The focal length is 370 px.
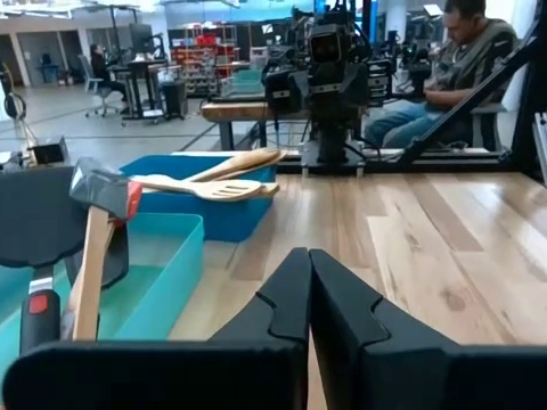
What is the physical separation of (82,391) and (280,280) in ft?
0.166

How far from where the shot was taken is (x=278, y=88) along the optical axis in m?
0.541

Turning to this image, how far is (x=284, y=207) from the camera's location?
512 mm

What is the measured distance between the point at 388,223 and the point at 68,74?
446.3 cm

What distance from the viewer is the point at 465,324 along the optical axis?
29.9 centimetres

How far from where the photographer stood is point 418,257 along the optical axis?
38.6 cm

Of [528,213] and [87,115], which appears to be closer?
[528,213]

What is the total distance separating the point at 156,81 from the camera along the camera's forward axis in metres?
3.705

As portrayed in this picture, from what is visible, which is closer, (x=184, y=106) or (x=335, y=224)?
(x=335, y=224)

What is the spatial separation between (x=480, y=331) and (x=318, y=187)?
0.324m

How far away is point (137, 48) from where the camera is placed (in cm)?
357.0

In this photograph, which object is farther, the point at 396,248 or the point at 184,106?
the point at 184,106

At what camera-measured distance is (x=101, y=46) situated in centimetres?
378.9

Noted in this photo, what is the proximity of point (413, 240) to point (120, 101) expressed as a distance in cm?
420.5

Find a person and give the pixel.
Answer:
(458, 57)

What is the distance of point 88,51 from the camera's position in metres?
3.834

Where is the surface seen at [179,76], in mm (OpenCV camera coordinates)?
(-887, -1212, 3502)

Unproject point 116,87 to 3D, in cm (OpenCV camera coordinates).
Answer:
(-161.8, -121.9, 383.0)
